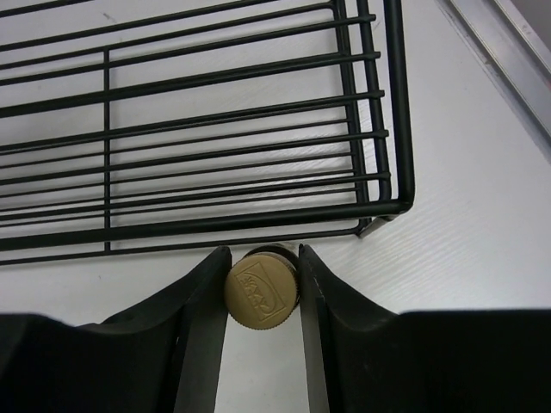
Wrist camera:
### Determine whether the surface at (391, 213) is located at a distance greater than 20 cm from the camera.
No

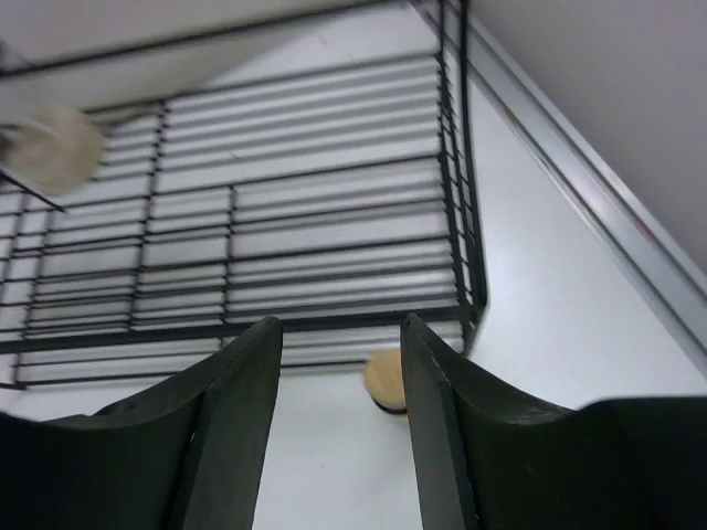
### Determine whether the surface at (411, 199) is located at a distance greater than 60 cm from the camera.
No

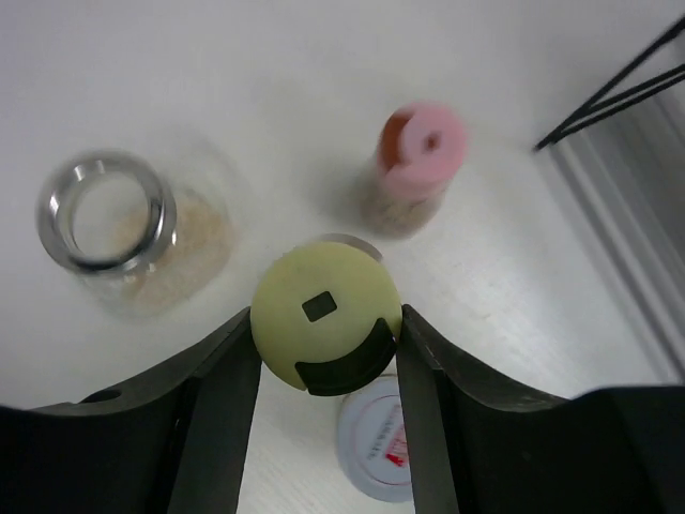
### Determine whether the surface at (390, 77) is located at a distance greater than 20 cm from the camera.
Yes

